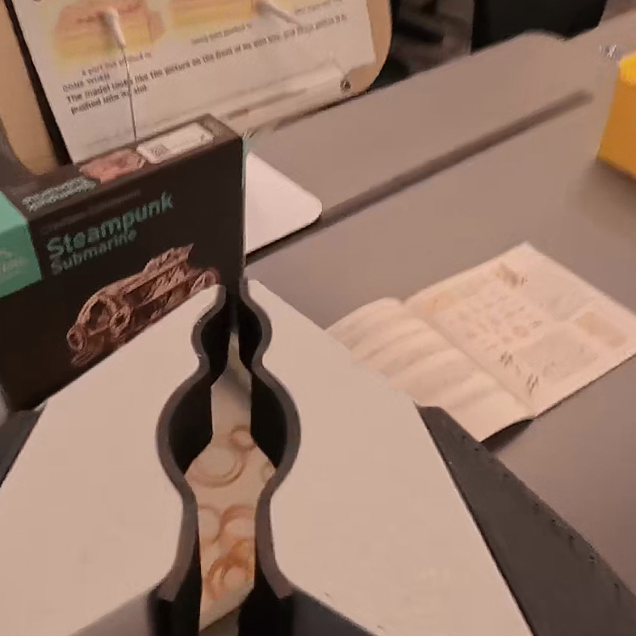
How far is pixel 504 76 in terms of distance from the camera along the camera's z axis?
35.67 inches

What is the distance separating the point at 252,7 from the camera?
48.5 cm

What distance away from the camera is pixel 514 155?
0.76m

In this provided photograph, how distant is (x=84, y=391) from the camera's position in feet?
0.32

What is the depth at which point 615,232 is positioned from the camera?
666 millimetres

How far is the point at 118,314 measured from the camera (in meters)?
0.42

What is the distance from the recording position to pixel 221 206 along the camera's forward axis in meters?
0.43

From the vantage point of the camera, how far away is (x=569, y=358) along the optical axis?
53.4 centimetres
